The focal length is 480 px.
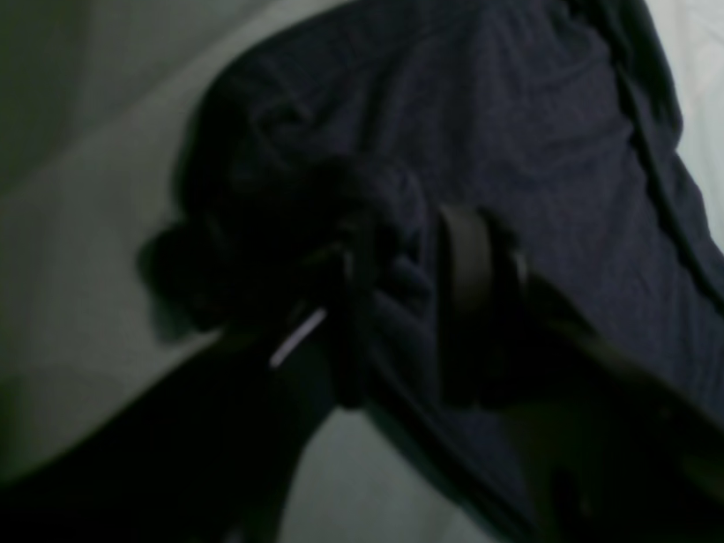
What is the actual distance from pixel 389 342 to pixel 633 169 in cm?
22.9

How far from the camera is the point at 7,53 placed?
18.7cm

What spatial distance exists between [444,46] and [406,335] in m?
0.16

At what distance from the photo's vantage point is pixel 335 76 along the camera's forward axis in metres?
0.24

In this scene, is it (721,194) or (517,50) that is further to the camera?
(721,194)

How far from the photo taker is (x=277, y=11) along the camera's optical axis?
0.23 metres

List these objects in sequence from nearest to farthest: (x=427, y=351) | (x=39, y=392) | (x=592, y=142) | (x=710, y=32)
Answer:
(x=39, y=392), (x=427, y=351), (x=592, y=142), (x=710, y=32)

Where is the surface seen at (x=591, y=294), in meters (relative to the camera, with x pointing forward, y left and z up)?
(0.296, -0.148, -0.015)

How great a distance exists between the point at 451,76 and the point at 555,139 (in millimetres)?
82

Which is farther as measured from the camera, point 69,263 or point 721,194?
point 721,194

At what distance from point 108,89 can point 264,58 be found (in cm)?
6.6

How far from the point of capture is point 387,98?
247mm

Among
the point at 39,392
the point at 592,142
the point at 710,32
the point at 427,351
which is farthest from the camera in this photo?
the point at 710,32

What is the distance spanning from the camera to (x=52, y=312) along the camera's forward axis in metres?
0.19

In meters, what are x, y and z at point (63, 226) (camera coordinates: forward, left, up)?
(0.191, 0.111, 0.017)

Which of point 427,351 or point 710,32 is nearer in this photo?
point 427,351

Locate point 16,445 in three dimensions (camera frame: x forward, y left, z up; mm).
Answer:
(181, 120, -61)

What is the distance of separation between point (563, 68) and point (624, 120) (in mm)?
64

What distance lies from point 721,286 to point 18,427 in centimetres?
44.4

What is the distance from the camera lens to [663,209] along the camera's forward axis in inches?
12.95

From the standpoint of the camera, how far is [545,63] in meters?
0.29

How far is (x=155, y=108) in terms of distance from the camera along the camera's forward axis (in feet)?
0.68

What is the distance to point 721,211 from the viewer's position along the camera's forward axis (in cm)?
37.0
